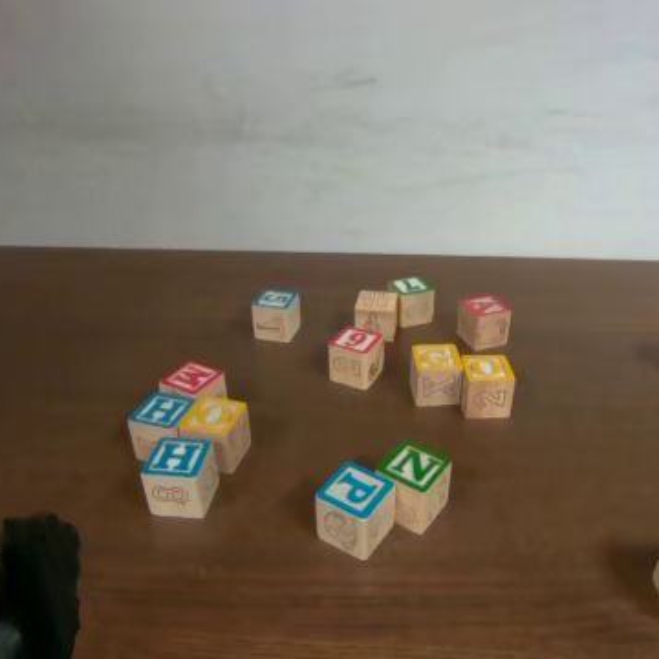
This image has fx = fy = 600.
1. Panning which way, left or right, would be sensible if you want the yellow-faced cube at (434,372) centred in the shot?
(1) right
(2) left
(1) right
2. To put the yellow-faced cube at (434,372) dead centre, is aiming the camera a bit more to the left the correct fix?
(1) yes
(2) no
(2) no
